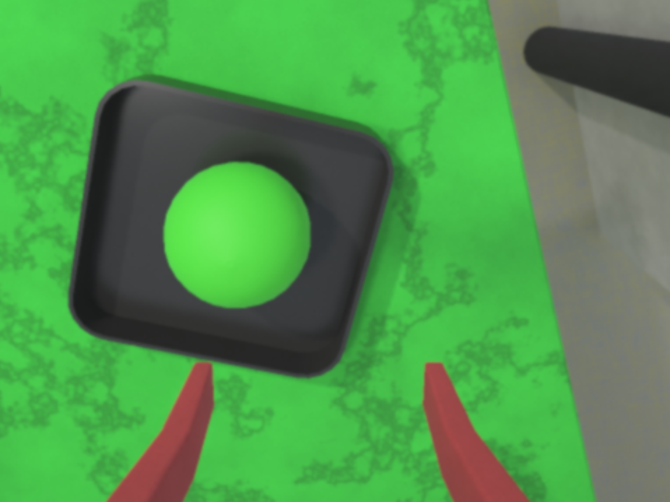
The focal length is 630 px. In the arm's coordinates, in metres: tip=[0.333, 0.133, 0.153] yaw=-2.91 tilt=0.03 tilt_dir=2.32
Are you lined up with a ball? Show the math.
Ball: at (237, 235)
Where the gripper would land: (314, 184)
Offset right in the image ≈ -0.032 m
Offset up in the image ≈ -0.002 m
Image right, in the arm's axes = (cos(yaw), sin(yaw)) = (cos(-2.91), sin(-2.91)) = (-0.973, -0.230)
Image up, in the arm's axes = (-sin(yaw), cos(yaw)) = (0.230, -0.973)
Move = offset right · image right + offset up · image up = -0.032 · (-0.973, -0.230) + (-0.002) · (0.230, -0.973) = (0.031, 0.009) m
New position = tip + move = (0.333, 0.133) + (0.031, 0.009) = (0.364, 0.142) m
Length of the move = √(0.031² + 0.009²) = 0.032 m
Lined up (within 0.02 m)? 0.032 ≥ 0.02, so no
